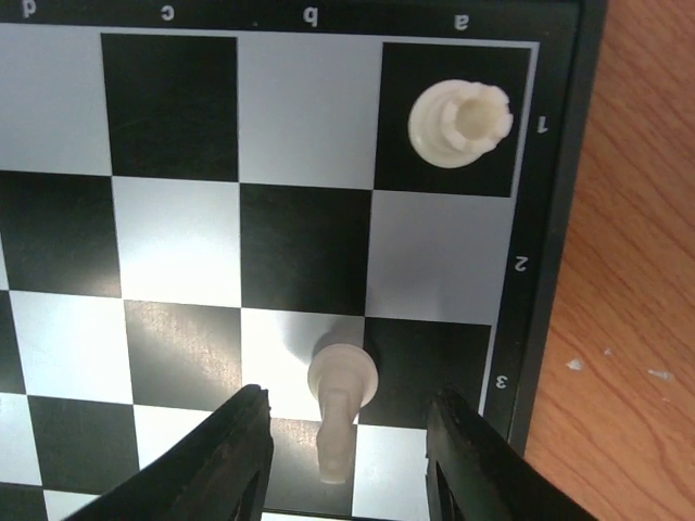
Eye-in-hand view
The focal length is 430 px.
Q: I'd like to know how much farther point (26, 379) is than point (161, 137) from where the camera is. (in cm) Answer in JSON.
A: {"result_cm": 2.0}
Q: In terms of distance from the camera, does point (660, 372) exceed point (176, 145)? Answer in JSON.
A: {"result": true}
Q: Determine whether point (46, 107) is positioned at a distance of less than 6 cm from the camera. Answer in JSON.
A: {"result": false}
Q: Are the camera and point (188, 24) separated by more than 4 cm? Answer in JSON.
A: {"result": true}
Q: Depth of point (434, 91) from the viewer (cm)? Answer in JSON.
A: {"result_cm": 8.9}
Q: Compute the norm of the vector from point (434, 91) to point (176, 145). (in cm) Answer in JSON.
A: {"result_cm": 6.0}
Q: Checking: how far is point (26, 379) from point (660, 372) (cm)? Answer in JSON.
A: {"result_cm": 18.2}
